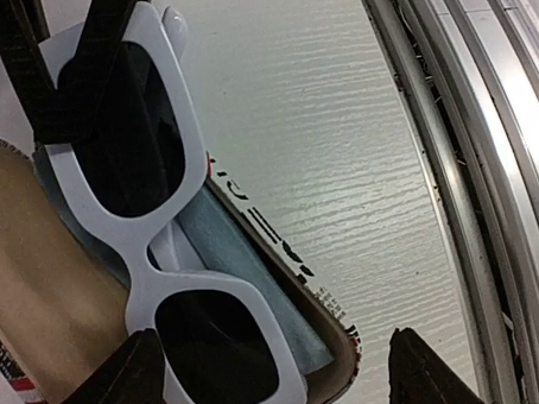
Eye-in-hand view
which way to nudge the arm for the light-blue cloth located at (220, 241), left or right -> Left, no doubt.
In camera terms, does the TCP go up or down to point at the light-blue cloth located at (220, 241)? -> That's a move up.
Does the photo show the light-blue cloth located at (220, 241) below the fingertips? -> No.
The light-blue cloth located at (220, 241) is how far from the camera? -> Approximately 10.9 cm.
